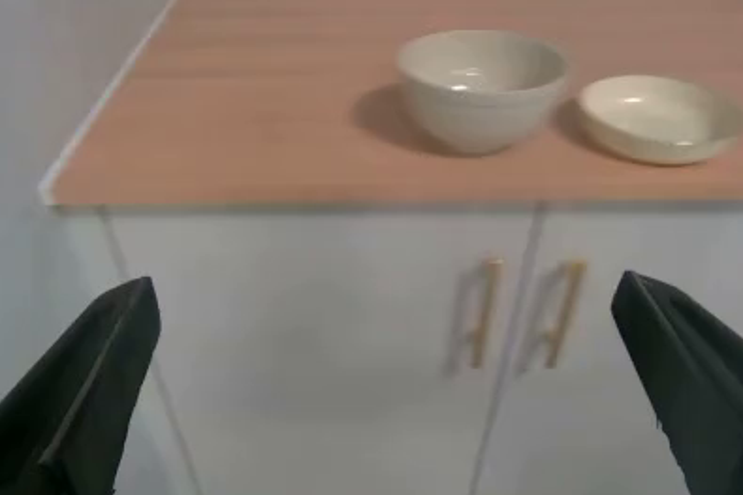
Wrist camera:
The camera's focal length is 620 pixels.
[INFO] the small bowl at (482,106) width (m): 0.123
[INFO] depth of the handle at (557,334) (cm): 64.1
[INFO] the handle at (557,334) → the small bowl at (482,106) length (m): 0.273
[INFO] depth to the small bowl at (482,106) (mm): 467
